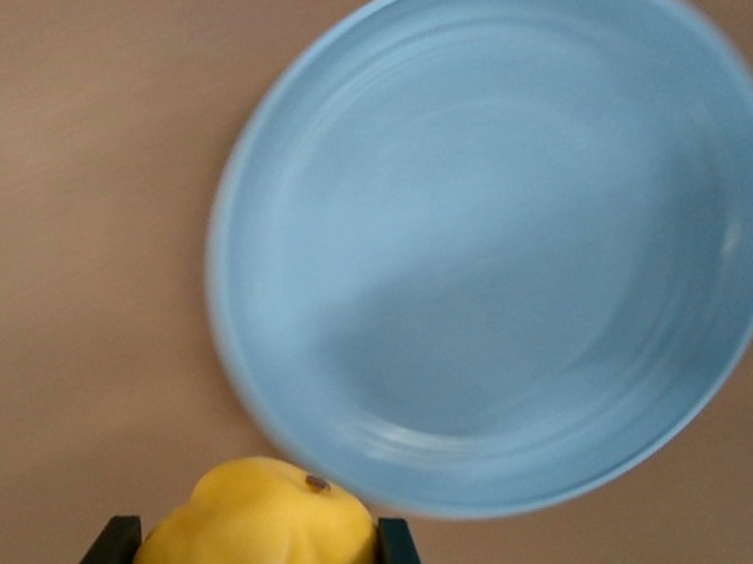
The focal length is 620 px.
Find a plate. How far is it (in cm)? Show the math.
Pixel: (499, 222)
Endpoints: (284, 450), (710, 24)
Apparent span = sqrt((710 - 284)**2 + (450 - 24)**2) = 602 px
Real span ~ 20.3 cm
Depth = focal length * real span / apparent span = 620 * 20.3 / 602 = 20.9 cm
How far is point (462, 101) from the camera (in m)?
0.213
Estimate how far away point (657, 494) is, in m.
0.271
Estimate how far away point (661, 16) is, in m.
0.194
